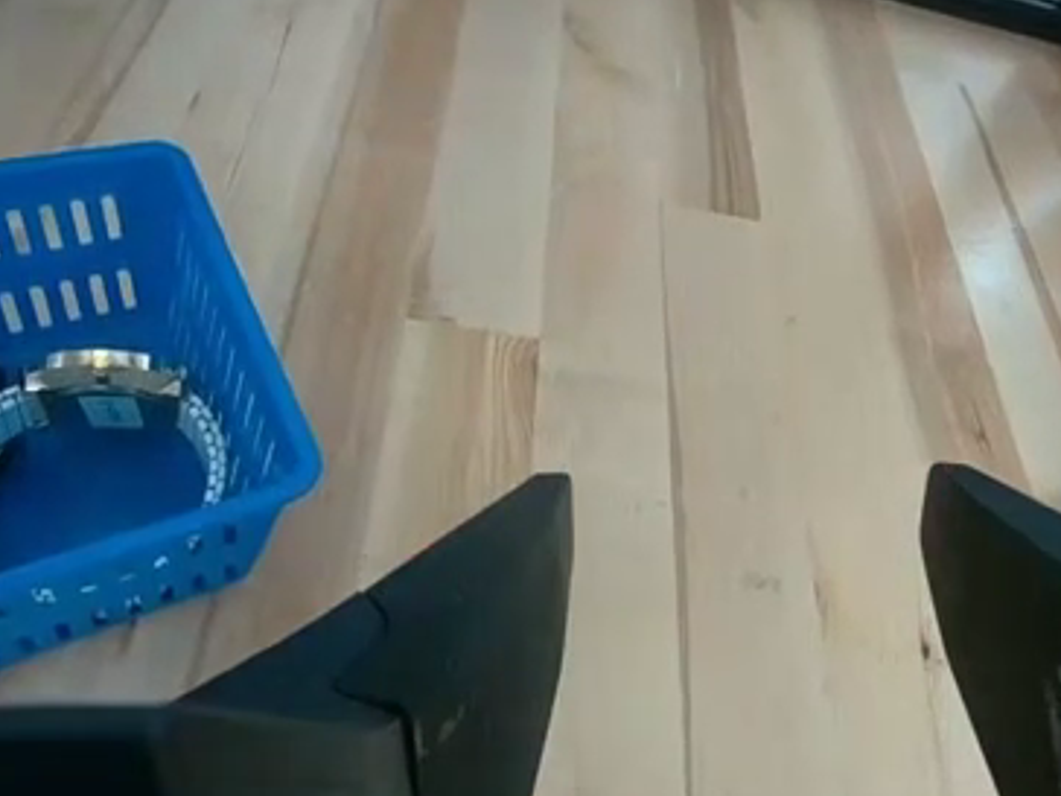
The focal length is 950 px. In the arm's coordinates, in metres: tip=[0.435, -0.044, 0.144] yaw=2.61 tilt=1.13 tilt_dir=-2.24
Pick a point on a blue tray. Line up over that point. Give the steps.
Blue tray: at (10, 260)
Where the gripper would land: below the image
Offset right in the image ~ -0.156 m
Offset up in the image ~ 0.117 m
Image right, in the arm's axes = (cos(yaw), sin(yaw)) = (cos(2.61), sin(2.61)) = (-0.862, 0.507)
Image up, in the arm's axes = (-sin(yaw), cos(yaw)) = (-0.507, -0.862)
Move = offset right * image right + offset up * image up = -0.156 * (-0.862, 0.507) + 0.117 * (-0.507, -0.862) = (0.075, -0.180) m
Target = tip + move = (0.435, -0.044) + (0.075, -0.180) = (0.510, -0.224) m
Length of the move = sqrt(0.075**2 + (-0.180)**2) = 0.195 m
Lined up to begin with (within 0.02 m)? 0.195 >= 0.02, so no
